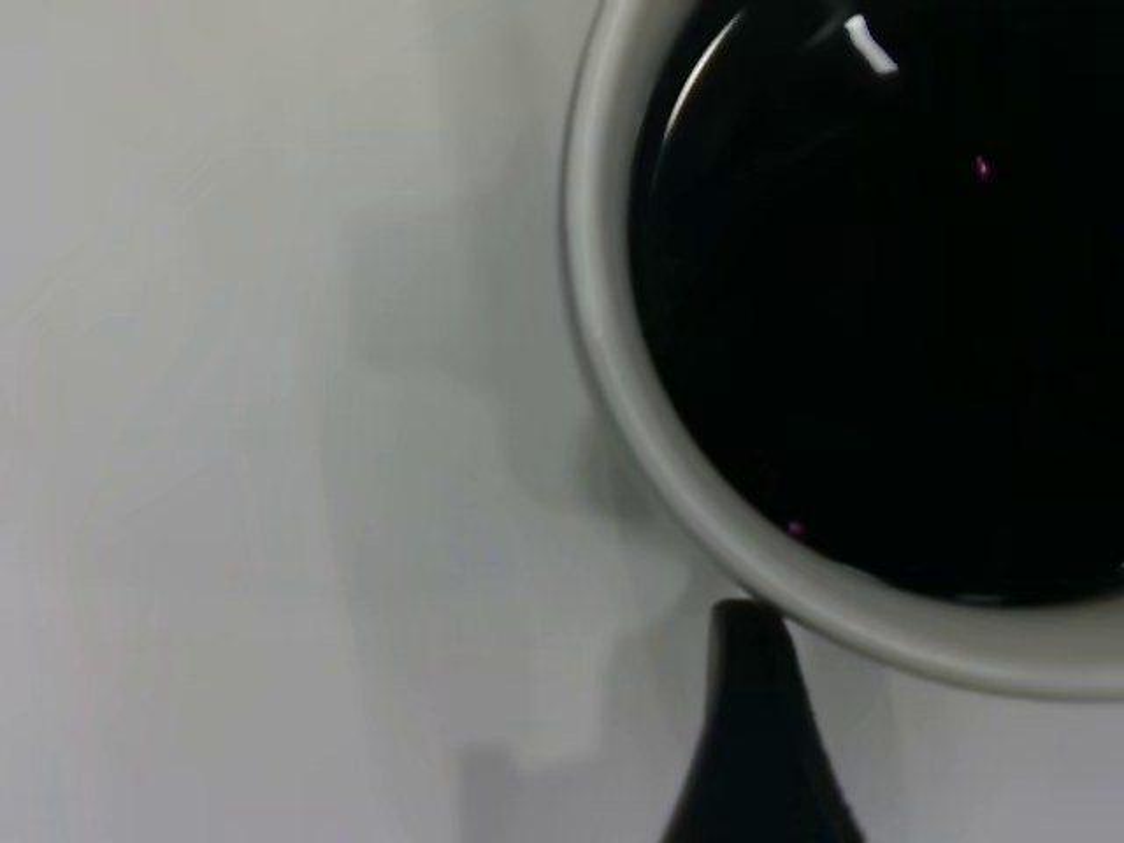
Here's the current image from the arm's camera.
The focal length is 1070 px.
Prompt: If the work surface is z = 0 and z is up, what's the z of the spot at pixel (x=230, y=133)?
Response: 0.0 in

